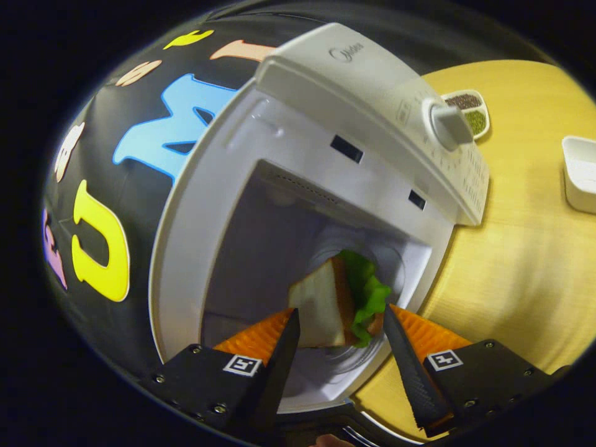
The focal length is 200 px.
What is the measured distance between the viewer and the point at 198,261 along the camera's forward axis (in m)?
0.090

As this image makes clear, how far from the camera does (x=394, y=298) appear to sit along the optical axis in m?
0.169

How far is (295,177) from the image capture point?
10.1 centimetres

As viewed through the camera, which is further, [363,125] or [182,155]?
[182,155]

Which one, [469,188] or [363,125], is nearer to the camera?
[363,125]

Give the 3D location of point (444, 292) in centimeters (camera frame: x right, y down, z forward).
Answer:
(16.0, 9.0, 16.4)

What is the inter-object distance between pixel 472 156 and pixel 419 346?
170 mm

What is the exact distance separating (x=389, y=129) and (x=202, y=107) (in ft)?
1.834

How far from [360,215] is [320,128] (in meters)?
0.071

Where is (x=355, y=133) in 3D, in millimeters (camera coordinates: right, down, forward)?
(29, -56, 95)

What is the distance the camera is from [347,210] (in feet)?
0.430

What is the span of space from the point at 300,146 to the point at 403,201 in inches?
3.28

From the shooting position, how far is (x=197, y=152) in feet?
0.260

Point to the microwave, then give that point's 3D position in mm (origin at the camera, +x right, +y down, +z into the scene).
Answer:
(335, 112), at (15, -62, 82)

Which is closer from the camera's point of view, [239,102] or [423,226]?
[239,102]

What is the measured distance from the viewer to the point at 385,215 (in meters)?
0.121

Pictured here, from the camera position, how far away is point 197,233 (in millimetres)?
89

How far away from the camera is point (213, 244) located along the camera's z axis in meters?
0.092
